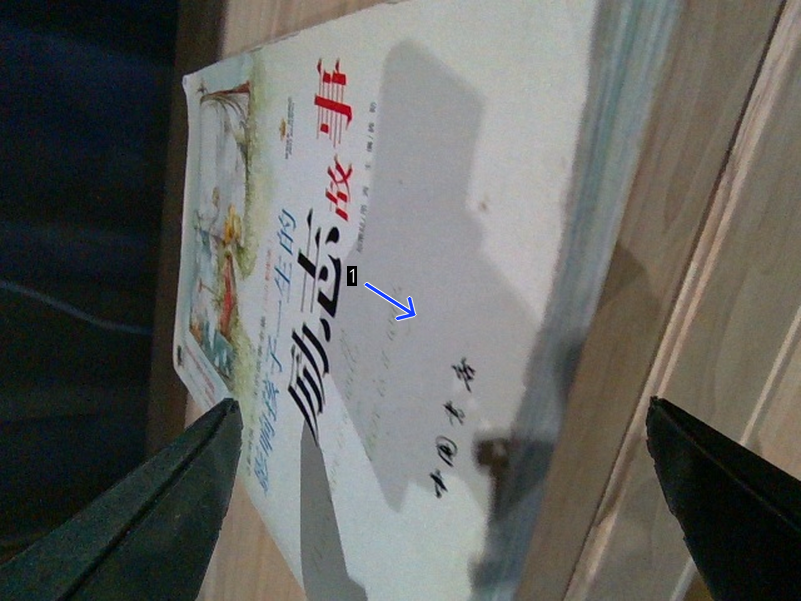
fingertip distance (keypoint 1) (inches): 1
